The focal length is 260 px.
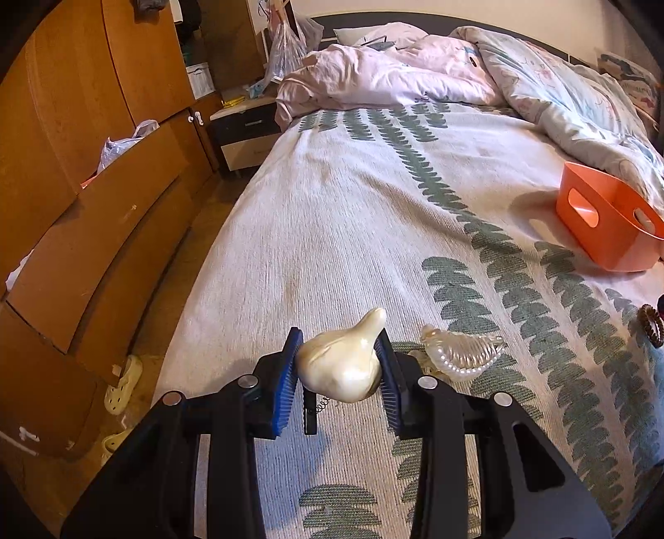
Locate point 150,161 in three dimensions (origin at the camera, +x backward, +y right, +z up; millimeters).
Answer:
(-633, -608, 362)

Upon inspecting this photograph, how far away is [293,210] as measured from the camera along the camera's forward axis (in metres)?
0.298

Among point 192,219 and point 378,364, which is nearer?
point 378,364

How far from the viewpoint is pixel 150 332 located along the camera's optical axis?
2.382ft

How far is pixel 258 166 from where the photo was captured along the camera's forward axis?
1348 mm

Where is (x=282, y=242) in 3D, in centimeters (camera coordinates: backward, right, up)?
(-26.1, -5.2, 2.9)

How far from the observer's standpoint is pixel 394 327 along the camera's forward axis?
0.182 m

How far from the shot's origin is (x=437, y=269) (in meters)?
0.216

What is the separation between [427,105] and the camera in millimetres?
542

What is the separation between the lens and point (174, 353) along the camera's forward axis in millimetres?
203

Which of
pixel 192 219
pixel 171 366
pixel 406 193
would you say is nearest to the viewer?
pixel 171 366

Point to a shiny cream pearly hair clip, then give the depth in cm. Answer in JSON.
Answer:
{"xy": [462, 352], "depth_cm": 12.7}

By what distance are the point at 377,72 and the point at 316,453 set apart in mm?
761

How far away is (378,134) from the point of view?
0.447 metres

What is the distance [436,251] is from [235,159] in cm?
138.0

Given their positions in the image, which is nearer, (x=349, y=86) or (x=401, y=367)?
(x=401, y=367)

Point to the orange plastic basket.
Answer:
(601, 224)

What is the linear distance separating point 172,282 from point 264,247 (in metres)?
0.827

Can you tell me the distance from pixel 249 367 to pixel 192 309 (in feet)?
0.376
